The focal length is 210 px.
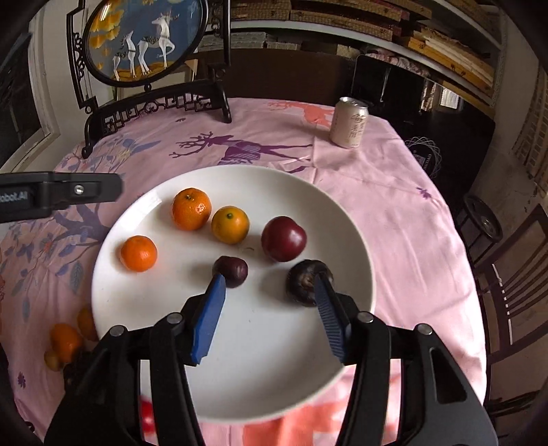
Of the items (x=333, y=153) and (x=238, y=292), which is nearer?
(x=238, y=292)

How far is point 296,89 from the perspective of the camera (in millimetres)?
921

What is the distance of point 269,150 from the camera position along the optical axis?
0.332 meters

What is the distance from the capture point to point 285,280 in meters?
0.185

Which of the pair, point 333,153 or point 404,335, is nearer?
point 404,335

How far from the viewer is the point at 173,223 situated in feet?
0.715

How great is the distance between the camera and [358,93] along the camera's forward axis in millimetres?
816

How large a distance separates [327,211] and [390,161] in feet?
0.768

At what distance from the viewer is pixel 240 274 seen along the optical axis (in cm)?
16.4

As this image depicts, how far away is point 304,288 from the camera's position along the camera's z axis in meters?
0.160

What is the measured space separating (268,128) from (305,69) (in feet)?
2.458

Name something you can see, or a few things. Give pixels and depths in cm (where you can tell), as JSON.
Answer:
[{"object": "red plum", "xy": [284, 238], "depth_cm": 17.2}, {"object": "drink can", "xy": [349, 121], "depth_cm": 32.6}, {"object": "round painted screen", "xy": [147, 37]}, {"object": "dark wrinkled fruit", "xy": [305, 281], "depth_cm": 16.2}, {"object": "yellow-orange citrus", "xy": [229, 224], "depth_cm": 18.4}, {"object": "white plate", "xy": [260, 377], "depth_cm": 12.7}]

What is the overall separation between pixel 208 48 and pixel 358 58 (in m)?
0.816

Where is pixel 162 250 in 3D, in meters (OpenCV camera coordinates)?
(-0.112, 0.027, 0.197)

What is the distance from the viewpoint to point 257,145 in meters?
0.341

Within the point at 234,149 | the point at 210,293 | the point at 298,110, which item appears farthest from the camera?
the point at 298,110

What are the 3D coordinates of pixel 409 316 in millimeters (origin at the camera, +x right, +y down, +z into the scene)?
(135, 90, 158)

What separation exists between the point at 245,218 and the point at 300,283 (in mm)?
77
